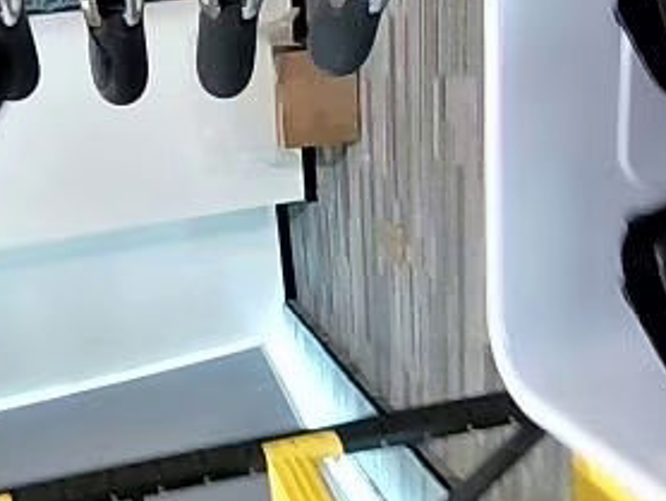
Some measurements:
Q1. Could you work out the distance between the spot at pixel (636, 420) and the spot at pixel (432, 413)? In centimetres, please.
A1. About 35.4 centimetres.

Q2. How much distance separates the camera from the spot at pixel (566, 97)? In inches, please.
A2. About 15.2 inches.

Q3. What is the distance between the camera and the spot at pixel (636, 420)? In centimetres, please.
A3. About 42.0 centimetres.

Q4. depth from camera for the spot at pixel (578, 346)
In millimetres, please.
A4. About 430 millimetres.

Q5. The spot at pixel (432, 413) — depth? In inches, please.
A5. About 30.0 inches.

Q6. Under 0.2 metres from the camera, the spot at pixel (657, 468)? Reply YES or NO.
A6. NO.

